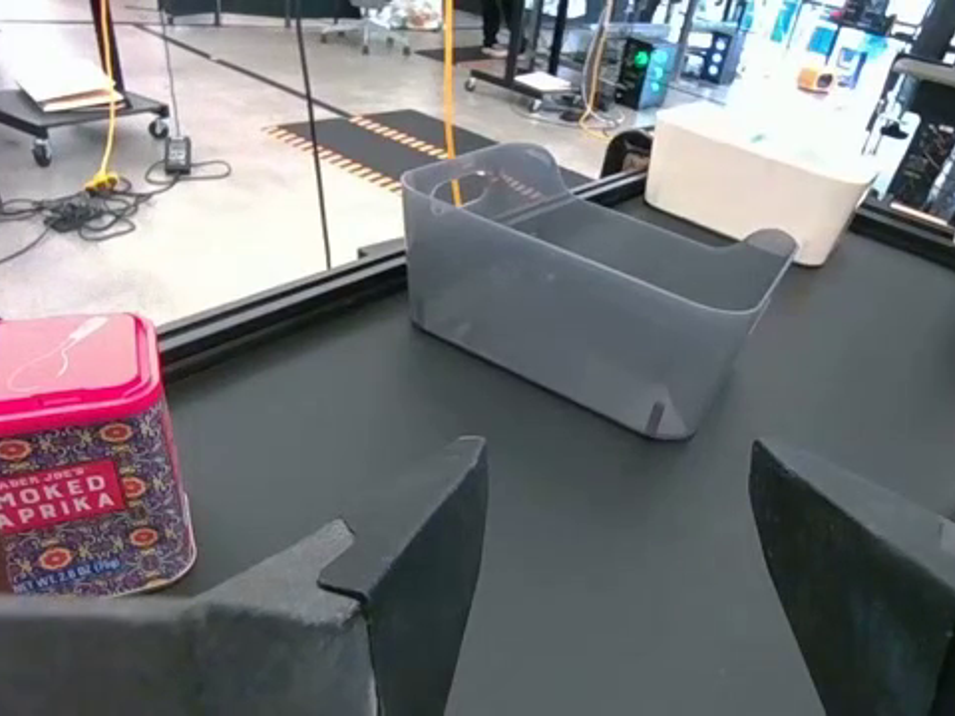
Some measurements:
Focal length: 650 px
- To center the gripper on the pink pack at (52, 376), go left or right?
- Left
- Along the gripper's forward direction, how far do the fingertips have left to the pink pack at (52, 376)? No need to be exact.
- 6 centimetres
